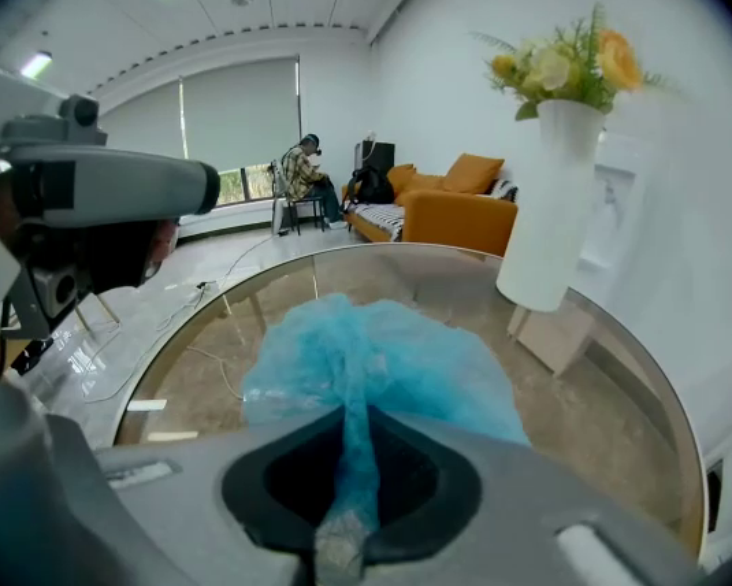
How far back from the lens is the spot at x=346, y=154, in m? 2.79m.
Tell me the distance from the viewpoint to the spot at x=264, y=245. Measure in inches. It's 89in away.
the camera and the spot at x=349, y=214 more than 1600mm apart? Yep.
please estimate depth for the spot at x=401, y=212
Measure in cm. Its depth is about 138cm.
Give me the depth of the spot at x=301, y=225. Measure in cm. Approximately 308cm.
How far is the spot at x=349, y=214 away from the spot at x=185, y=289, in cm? Roughly 163cm.
